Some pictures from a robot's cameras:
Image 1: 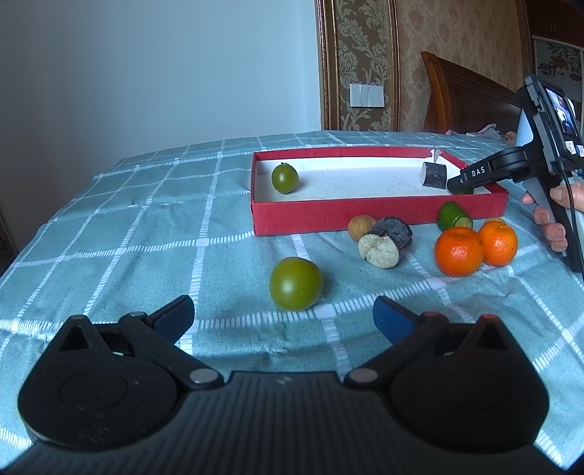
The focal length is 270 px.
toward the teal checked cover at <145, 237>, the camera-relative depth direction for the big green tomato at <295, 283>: farther
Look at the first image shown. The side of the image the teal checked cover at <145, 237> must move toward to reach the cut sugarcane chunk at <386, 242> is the right.
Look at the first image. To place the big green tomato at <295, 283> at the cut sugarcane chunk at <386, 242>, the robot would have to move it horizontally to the right in the image.
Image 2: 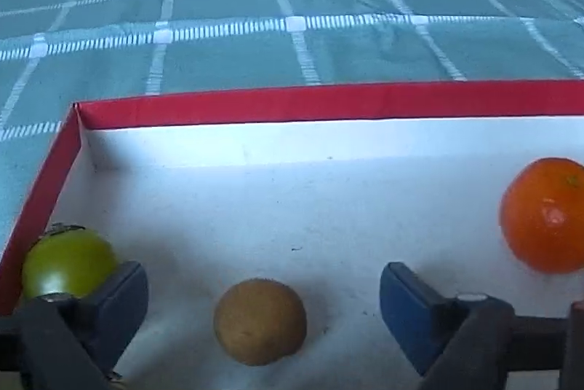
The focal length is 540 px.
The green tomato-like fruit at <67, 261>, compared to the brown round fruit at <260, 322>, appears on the left side in the image.
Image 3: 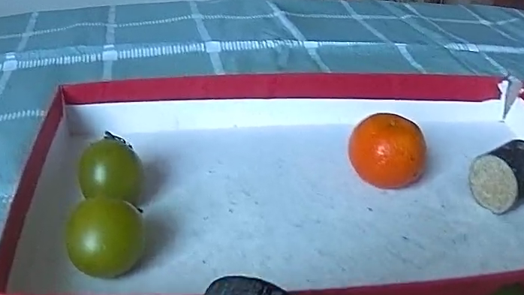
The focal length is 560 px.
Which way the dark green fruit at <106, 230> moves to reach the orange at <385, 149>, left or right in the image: right.
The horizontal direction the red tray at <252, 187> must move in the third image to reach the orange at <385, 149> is right.
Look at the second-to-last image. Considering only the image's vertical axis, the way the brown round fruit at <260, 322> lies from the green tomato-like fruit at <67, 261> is down.
